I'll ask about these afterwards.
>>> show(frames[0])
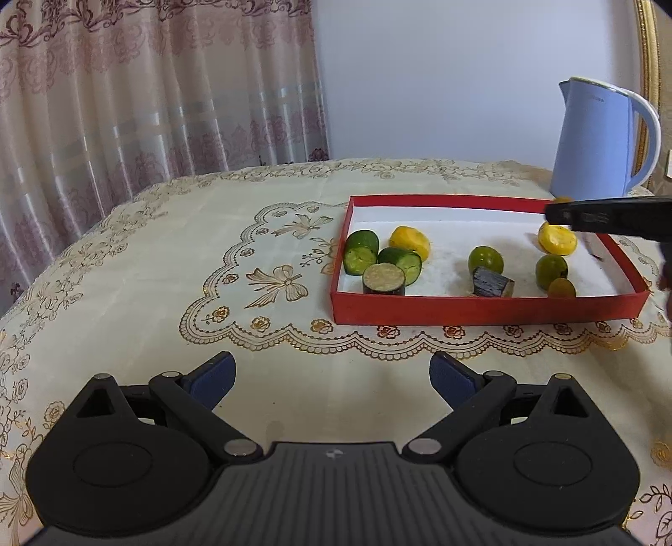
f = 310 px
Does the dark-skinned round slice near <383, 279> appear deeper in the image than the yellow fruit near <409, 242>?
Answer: No
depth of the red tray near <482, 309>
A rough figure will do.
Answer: Close to 218 millimetres.
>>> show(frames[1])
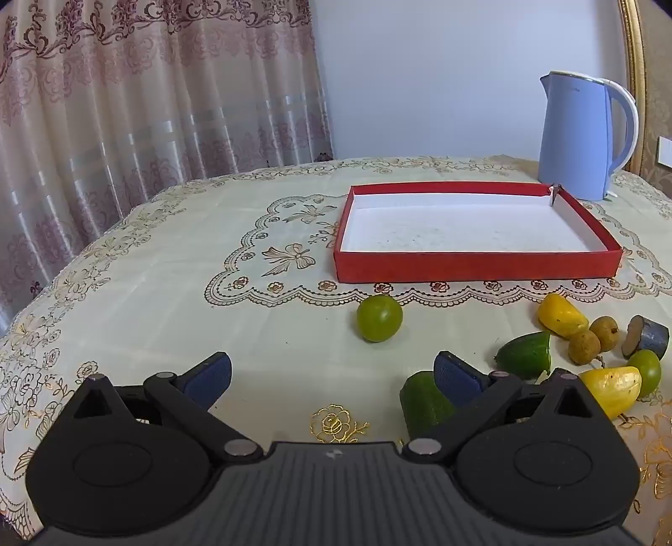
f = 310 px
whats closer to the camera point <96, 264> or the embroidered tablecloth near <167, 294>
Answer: The embroidered tablecloth near <167, 294> is closest.
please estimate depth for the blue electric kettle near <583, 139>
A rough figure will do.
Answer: Approximately 370 millimetres.
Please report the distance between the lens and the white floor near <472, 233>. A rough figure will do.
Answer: About 347 millimetres from the camera.
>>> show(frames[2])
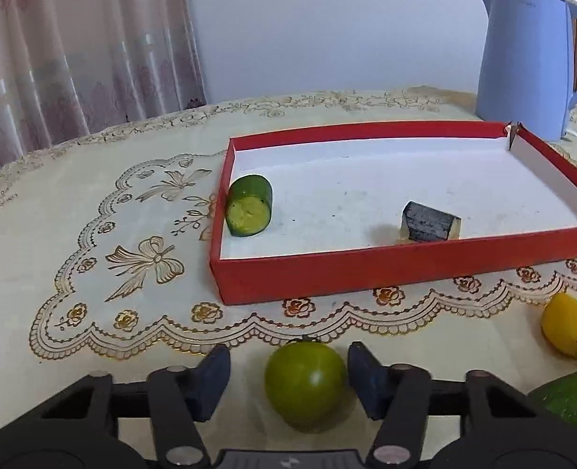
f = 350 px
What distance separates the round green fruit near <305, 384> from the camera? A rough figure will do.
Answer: I'd estimate 128 millimetres.
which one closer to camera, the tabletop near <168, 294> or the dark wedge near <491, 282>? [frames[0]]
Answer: That would be the dark wedge.
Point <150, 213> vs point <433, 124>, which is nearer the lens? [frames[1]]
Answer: Going with point <150, 213>.
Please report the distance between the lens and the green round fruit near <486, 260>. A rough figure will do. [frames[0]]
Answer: 251 millimetres.
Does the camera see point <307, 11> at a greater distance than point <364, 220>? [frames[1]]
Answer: Yes
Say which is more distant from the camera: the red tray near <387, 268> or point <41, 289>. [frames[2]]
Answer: Looks like point <41, 289>.
